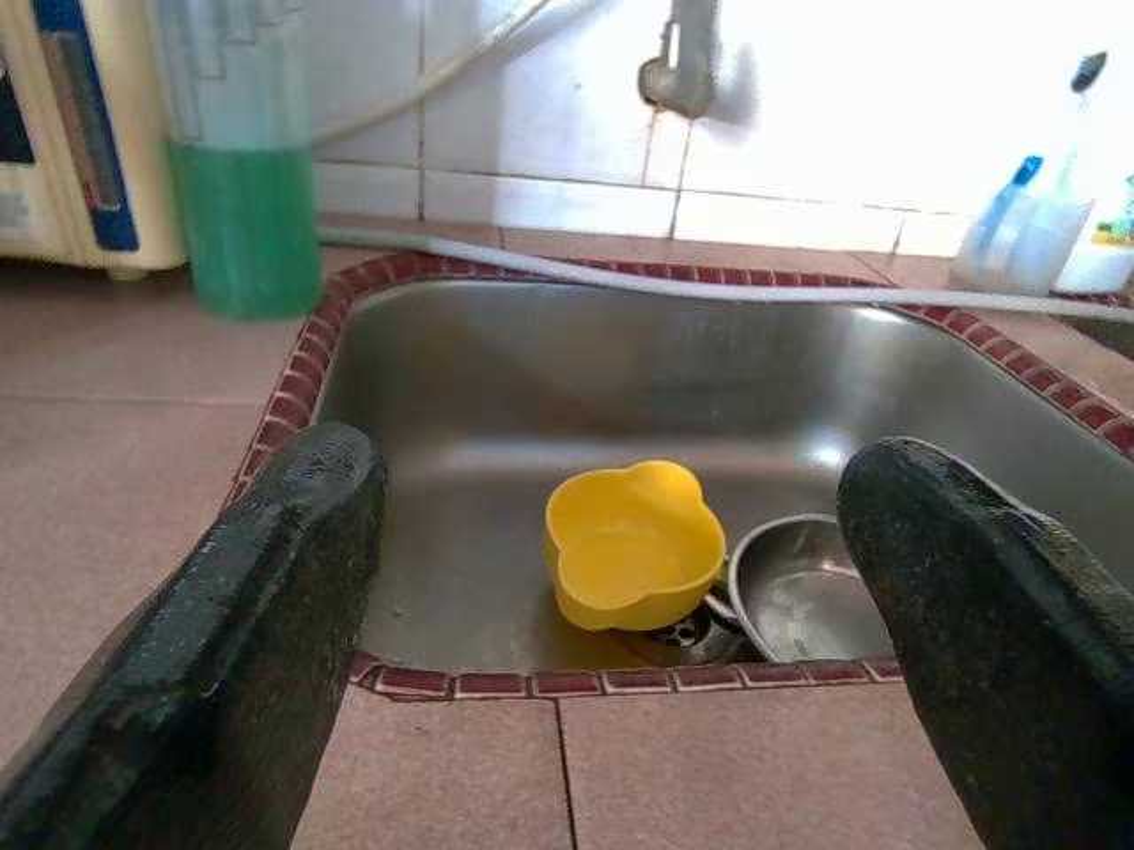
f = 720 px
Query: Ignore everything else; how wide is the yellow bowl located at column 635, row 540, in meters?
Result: 0.11 meters
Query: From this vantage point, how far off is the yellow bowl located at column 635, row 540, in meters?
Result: 0.44 meters
